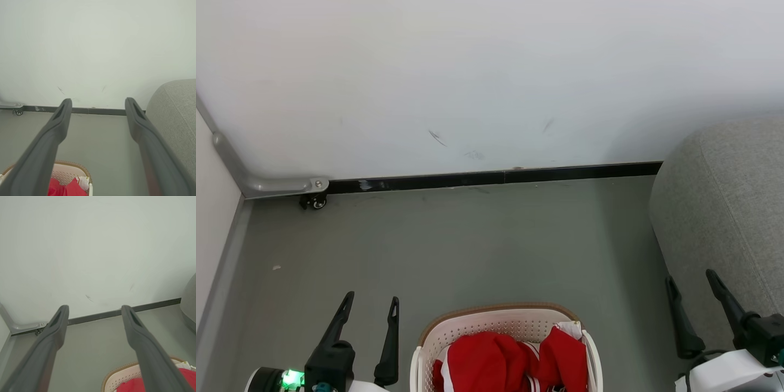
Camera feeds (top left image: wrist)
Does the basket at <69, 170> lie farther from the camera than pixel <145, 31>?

no

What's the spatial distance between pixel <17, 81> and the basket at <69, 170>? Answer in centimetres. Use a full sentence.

The distance of pixel <17, 81> from the basket at <69, 170> is about 66.8 cm.

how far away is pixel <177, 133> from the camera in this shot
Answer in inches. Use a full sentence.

Relative to the camera, pixel <177, 133> sits at a depth of 13.0 in.

